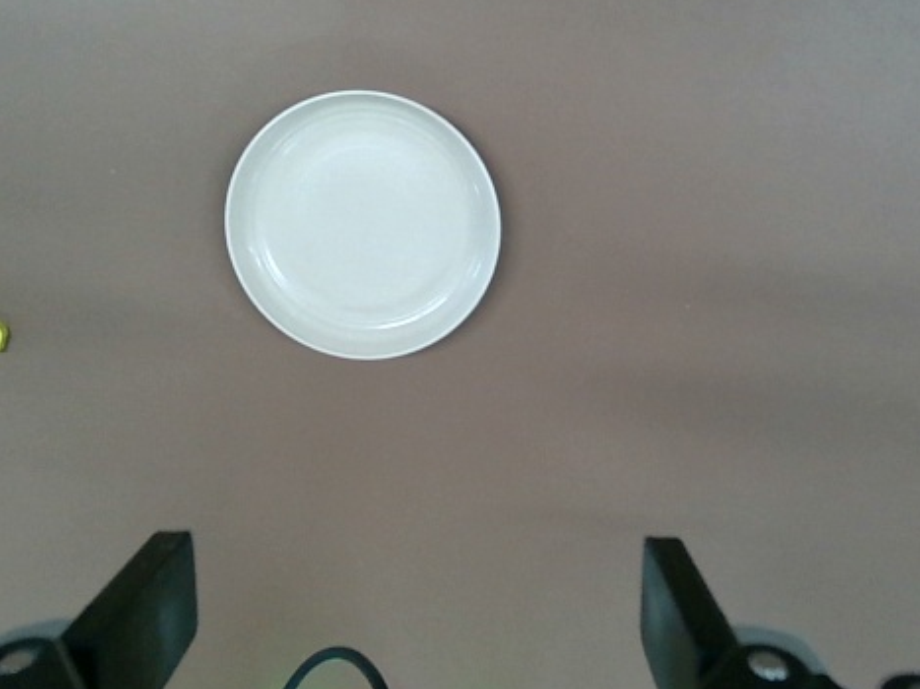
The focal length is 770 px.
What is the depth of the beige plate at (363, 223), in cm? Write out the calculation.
Physical size ≈ 20.1 cm
Opposite edges: (225, 225), (501, 225)
Apparent size = 501 - 225 = 276 px
Depth = focal length · physical size / apparent size = 770 · 20.1 / 276 = 56.1 cm
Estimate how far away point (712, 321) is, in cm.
59.5
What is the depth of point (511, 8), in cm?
53.6
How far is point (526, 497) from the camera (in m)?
0.636
